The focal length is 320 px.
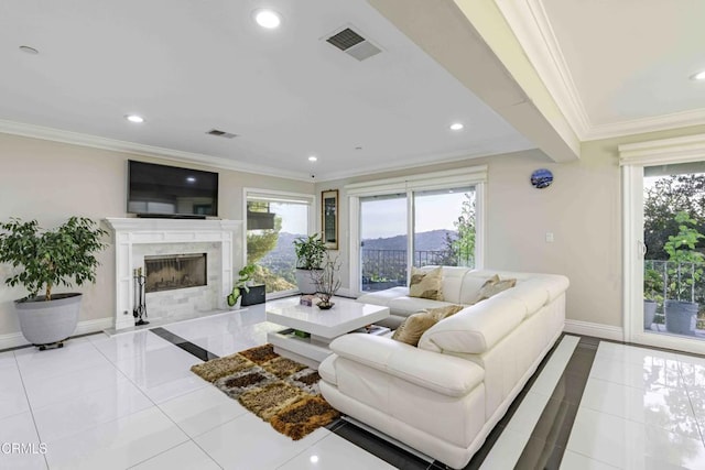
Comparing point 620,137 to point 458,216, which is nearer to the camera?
point 620,137

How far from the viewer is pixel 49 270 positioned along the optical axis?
3525 mm

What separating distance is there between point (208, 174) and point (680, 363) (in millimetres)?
6314

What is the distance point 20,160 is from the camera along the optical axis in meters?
3.73

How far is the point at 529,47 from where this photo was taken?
2.03 m

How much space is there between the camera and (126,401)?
249 centimetres

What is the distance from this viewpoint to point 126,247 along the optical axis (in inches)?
174

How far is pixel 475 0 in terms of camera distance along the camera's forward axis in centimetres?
139

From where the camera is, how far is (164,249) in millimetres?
4926

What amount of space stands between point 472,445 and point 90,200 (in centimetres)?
500

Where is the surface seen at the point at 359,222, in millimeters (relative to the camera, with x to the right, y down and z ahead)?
(146, -246, 6559)

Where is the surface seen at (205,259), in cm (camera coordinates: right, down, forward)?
(-247, 41, 542)

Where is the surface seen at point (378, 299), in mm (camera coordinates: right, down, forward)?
(330, 830, 4117)

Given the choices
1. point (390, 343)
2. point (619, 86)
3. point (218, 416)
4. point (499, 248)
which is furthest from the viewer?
point (499, 248)

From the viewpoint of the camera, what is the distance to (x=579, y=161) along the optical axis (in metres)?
4.00

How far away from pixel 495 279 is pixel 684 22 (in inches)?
99.3

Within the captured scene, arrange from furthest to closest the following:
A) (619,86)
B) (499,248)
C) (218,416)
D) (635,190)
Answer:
(499,248) → (635,190) → (619,86) → (218,416)

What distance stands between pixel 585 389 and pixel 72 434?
3.76 metres

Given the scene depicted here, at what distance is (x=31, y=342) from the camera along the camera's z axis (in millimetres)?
3557

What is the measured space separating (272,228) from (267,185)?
34.2 inches

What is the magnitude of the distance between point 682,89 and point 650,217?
149 centimetres

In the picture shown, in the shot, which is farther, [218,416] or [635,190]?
[635,190]

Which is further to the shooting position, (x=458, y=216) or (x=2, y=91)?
(x=458, y=216)
